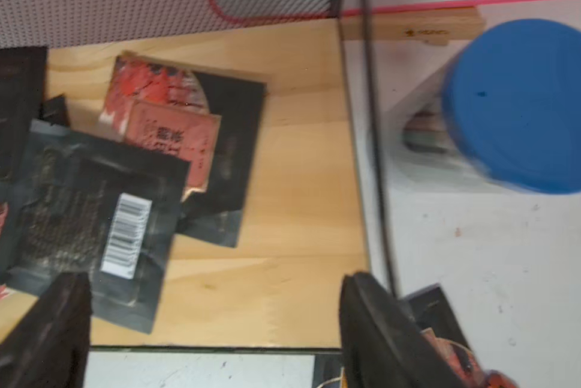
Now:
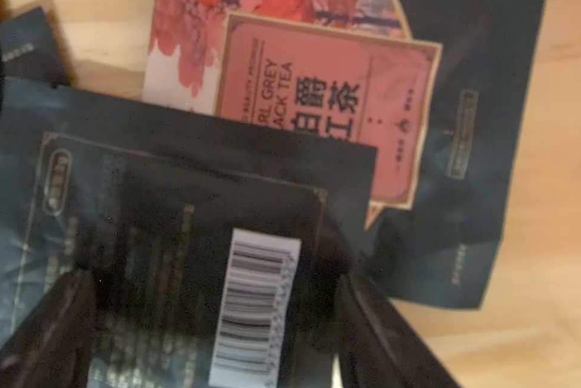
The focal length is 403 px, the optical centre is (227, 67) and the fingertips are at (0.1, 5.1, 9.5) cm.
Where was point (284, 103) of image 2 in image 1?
[151, 137]
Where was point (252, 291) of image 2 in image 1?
[127, 224]
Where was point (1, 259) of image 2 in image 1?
[21, 199]
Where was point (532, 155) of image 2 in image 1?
[265, 170]
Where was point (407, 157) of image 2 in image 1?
[204, 166]
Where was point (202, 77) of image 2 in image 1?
[120, 125]
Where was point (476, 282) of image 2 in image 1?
[232, 231]
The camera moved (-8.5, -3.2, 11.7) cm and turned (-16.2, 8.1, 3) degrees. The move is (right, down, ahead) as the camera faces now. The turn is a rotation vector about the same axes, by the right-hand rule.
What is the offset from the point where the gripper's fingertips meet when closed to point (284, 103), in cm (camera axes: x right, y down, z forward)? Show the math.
Match in image 1: (151, 137)
Lens distortion: small
With the camera's turn undone = (151, 137) rotated by (16.2, -8.1, -3) degrees = (92, 28)
Shift in x = 92 - 284 = -192 px
Pixels from centre = 92 - 227 = -135 px
Depth = (focal length * move right - pixels from centre * move ahead) / shift = (403 * (-8.5) - (-135) * 11.7) / (-192) = (-3425.5 - (-1579.5)) / (-192) = -1846 / (-192) = 9.6 cm
Right of the camera = (x - centre x) * depth / focal length = (284 - 227) * 9.6 / 403 = 1.4 cm
Down from the camera = (y - centre y) * depth / focal length = (103 - 67) * 9.6 / 403 = 0.9 cm
Offset = (right, down, depth) - fingertips = (1.4, 0.9, 9.6) - (0.1, 5.1, 9.5) = (1.3, -4.2, 0.1) cm
If I closed now, would that point be between the fingertips? no
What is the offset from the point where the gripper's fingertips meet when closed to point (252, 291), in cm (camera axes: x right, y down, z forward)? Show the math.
Match in image 1: (127, 224)
Lens distortion: small
With the camera's turn undone = (127, 224) rotated by (16.2, -8.1, -3) degrees = (78, 113)
Shift in y = 113 - 291 = -178 px
Pixels from centre = 113 - 67 = 46 px
Depth = (focal length * move down - pixels from centre * move ahead) / shift = (403 * (-3.2) - 46 * 11.7) / (-178) = (-1289.6 - 538.2) / (-178) = -1827.8 / (-178) = 10.3 cm
Right of the camera: about 0.6 cm
Down from the camera: about 5.3 cm
Offset = (right, down, depth) - fingertips = (0.6, 5.3, 10.3) - (0.1, 5.1, 9.5) = (0.5, 0.2, 0.8) cm
If I closed now, would that point be between the fingertips? maybe
